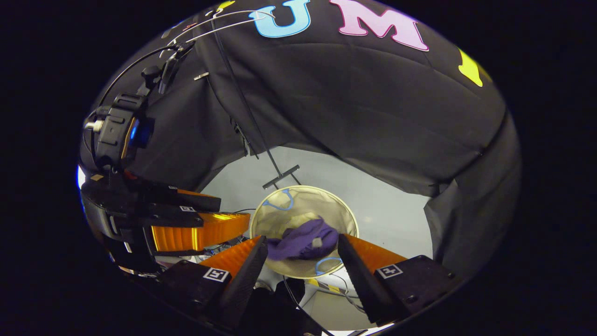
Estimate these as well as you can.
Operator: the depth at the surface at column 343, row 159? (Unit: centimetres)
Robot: 102.5 cm.
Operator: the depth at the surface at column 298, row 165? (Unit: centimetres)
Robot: 104.7 cm.
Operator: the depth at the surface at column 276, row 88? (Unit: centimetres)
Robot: 73.1 cm.
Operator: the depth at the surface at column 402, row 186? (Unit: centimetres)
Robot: 87.4 cm.
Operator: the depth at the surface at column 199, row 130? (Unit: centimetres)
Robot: 93.7 cm.
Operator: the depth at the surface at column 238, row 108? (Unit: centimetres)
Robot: 85.8 cm.
